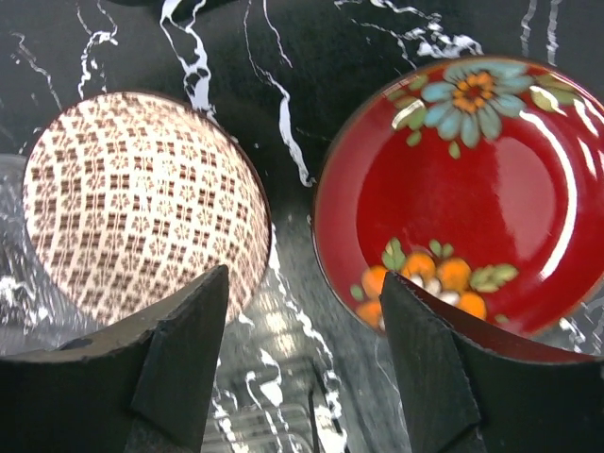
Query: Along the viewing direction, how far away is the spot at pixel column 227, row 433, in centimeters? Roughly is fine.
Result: 28 centimeters.
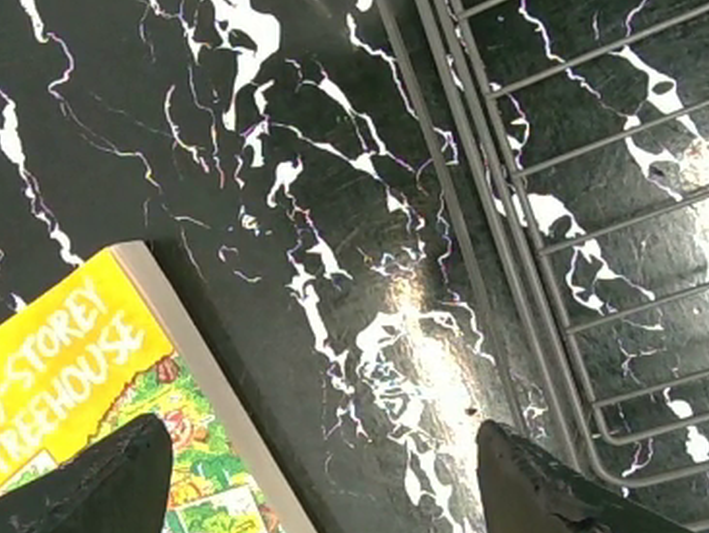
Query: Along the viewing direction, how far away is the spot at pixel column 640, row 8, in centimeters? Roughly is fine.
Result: 29 centimeters.
